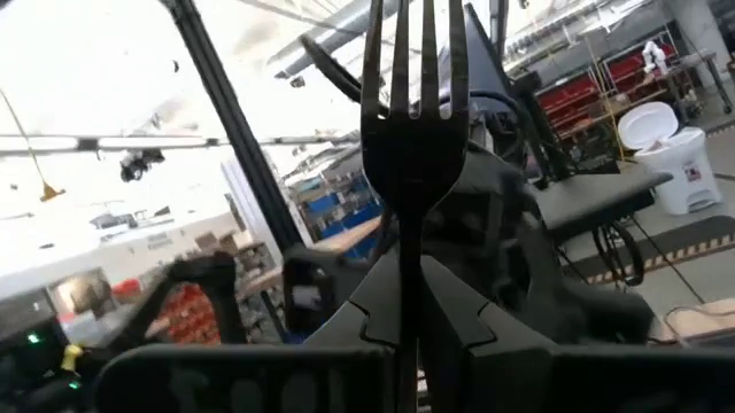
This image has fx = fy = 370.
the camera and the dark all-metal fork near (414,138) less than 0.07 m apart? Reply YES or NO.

NO

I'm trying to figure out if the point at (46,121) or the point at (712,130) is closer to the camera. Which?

The point at (46,121)

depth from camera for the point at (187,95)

3.99 m

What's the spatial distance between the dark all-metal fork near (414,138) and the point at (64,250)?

4.71 m

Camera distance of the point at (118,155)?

4.14 m

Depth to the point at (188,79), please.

3.87 m

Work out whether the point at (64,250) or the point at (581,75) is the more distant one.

The point at (581,75)

